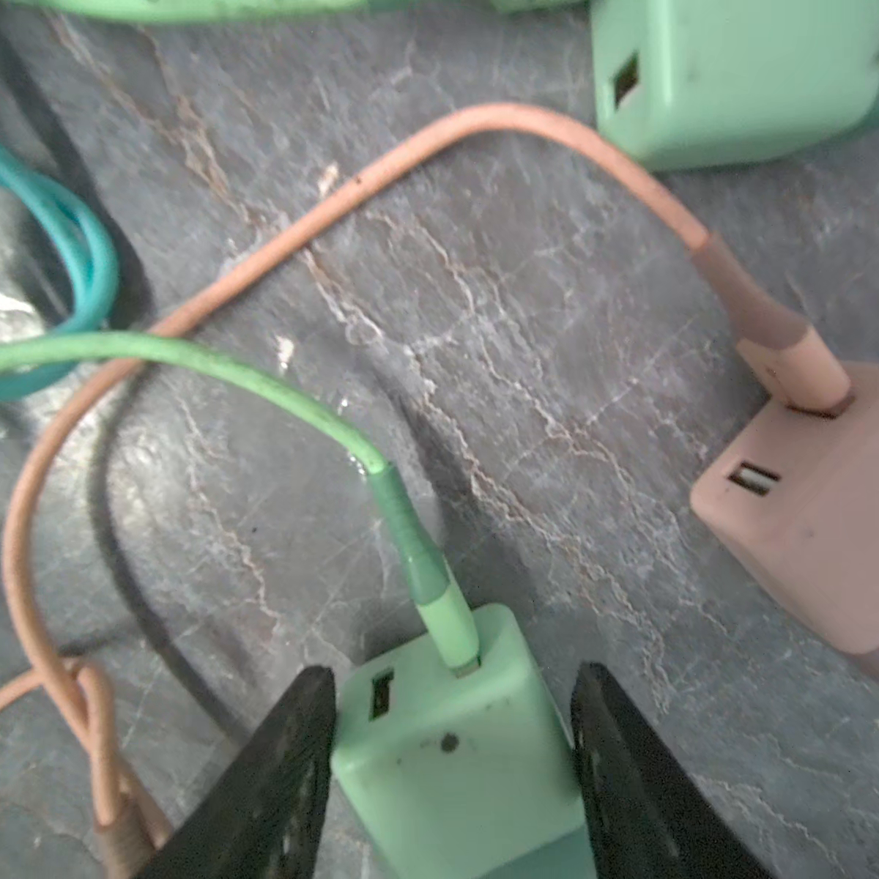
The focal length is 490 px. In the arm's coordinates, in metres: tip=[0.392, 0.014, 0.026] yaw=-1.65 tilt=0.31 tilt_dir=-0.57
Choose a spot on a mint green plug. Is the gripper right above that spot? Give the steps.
Mint green plug: at (450, 759)
Going straight down, the gripper lands at: (458, 706)
Offset right in the image ≈ -0.004 m
Offset up in the image ≈ 0.003 m
Image right, in the arm's axes = (cos(yaw), sin(yaw)) = (cos(-1.65), sin(-1.65)) = (-0.079, -0.997)
Image up, in the arm's axes = (-sin(yaw), cos(yaw)) = (0.997, -0.079)
Move = offset right × image right + offset up × image up = -0.004 × (-0.079, -0.997) + 0.003 × (0.997, -0.079) = (0.003, 0.004) m
Goal = tip + move = (0.392, 0.014) + (0.003, 0.004) = (0.395, 0.018) m
Length of the move = √(0.003² + 0.004²) = 0.005 m
Lined up (within 0.02 m)? 0.005 < 0.02, so yes
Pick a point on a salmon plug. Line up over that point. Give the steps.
Salmon plug: at (860, 525)
Going straight down, the gripper lands at: (458, 706)
Offset right in the image ≈ 0.070 m
Offset up in the image ≈ 0.035 m
Image right, in the arm's axes = (cos(yaw), sin(yaw)) = (cos(-1.65), sin(-1.65)) = (-0.079, -0.997)
Image up, in the arm's axes = (-sin(yaw), cos(yaw)) = (0.997, -0.079)
Move = offset right × image right + offset up × image up = 0.070 × (-0.079, -0.997) + 0.035 × (0.997, -0.079) = (0.029, -0.073) m
Goal = tip + move = (0.392, 0.014) + (0.029, -0.073) = (0.421, -0.059) m
Length of the move = √(0.029² + (-0.073)²) = 0.079 m
Lined up before moving (within 0.02 m)? 0.079 ≥ 0.02, so no
